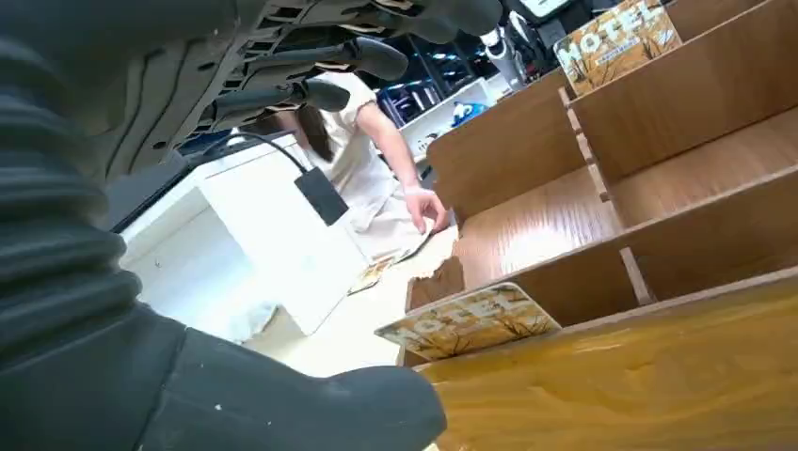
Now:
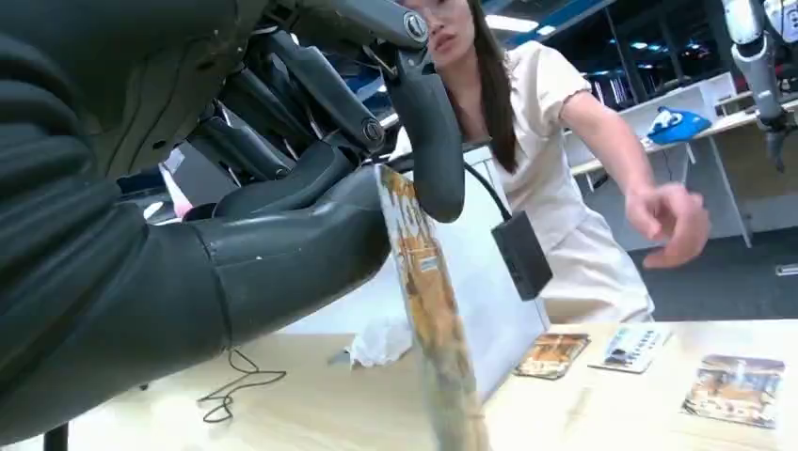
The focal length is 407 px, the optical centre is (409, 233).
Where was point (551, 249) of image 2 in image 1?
[375, 215]
